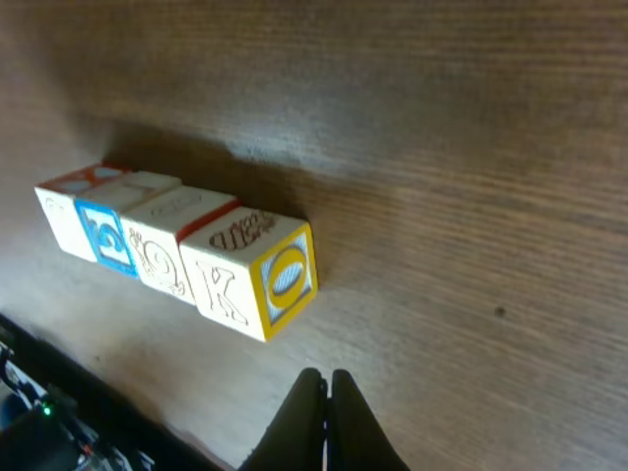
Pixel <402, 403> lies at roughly 15.6 cm from the camera.
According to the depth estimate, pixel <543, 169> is 9.3 cm from the camera.
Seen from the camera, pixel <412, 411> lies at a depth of 15.5 cm.
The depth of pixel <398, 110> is 10.6 cm.
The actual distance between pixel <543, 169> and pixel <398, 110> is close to 3.7 cm.
